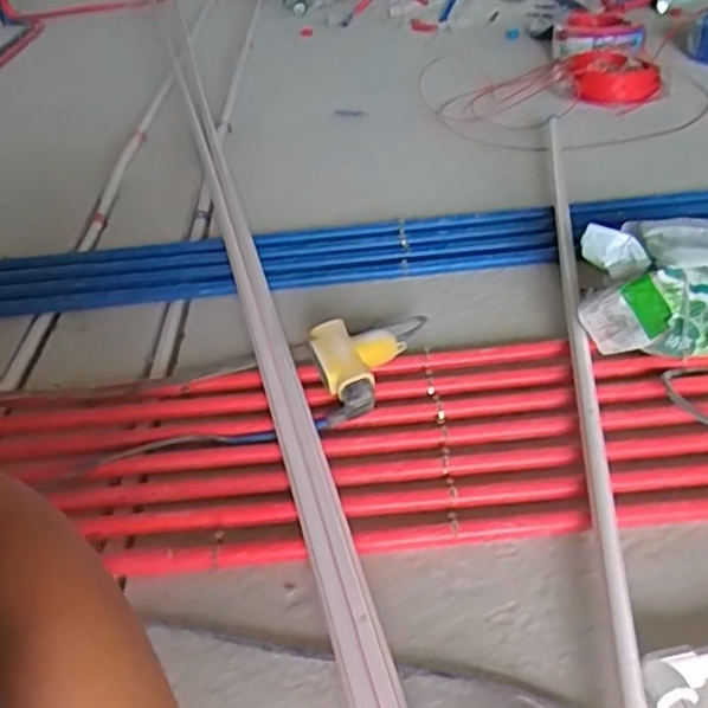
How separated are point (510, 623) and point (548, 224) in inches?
25.79

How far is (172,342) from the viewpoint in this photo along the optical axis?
1.006 m

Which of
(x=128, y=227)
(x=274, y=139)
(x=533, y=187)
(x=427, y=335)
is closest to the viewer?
(x=427, y=335)

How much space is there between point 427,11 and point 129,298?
151.4 cm

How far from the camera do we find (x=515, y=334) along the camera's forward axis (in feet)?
3.073

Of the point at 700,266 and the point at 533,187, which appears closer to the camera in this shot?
the point at 700,266

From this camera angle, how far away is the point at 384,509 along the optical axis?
28.01 inches

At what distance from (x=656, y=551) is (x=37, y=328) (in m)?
0.811

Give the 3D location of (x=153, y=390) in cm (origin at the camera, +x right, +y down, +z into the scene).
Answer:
(-23.2, 4.2, 87.0)

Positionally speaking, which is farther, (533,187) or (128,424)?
(533,187)

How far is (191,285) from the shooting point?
3.499ft

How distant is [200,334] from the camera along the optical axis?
1.006 m

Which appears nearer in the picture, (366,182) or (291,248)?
(291,248)

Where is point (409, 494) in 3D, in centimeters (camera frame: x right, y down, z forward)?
(5.3, 13.5, 72.4)

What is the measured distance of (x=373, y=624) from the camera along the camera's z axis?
1.933 feet

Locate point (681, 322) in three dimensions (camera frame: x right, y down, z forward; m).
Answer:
(0.351, -0.034, 0.808)

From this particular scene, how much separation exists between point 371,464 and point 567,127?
3.046 feet

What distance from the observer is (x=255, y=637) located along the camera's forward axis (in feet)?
2.061

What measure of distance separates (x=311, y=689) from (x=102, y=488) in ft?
0.995

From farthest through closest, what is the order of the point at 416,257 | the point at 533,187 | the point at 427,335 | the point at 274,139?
the point at 274,139
the point at 533,187
the point at 416,257
the point at 427,335

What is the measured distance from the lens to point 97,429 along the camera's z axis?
82.8 centimetres

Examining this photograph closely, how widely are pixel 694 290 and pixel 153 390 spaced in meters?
0.621

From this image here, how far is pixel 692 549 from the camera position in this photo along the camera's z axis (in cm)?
66.1
